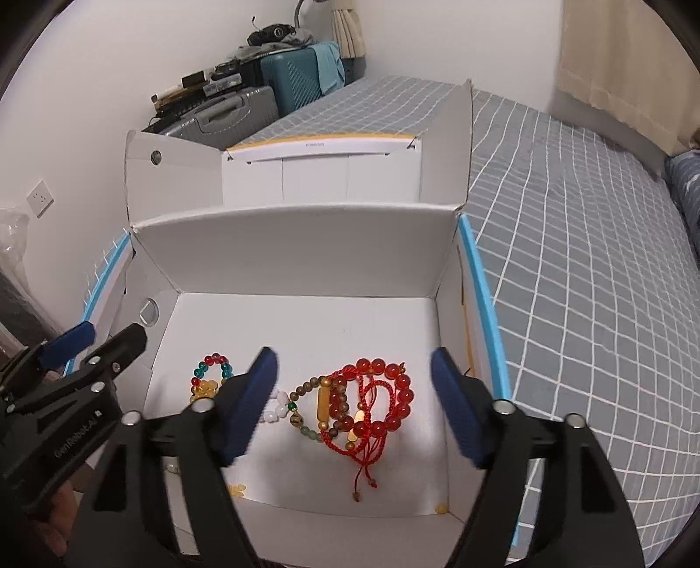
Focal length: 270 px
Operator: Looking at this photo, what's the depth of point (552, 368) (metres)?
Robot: About 0.220 m.
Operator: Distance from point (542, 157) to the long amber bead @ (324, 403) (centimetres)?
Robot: It's about 78.7 cm.
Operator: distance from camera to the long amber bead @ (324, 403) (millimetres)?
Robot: Depth: 205 mm.
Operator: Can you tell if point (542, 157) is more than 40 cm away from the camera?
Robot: Yes
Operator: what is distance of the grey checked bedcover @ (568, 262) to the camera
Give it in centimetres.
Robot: The camera is 31.8 cm from the grey checked bedcover @ (568, 262).
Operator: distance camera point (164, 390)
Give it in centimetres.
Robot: Point (164, 390) sits about 22.8 cm away.
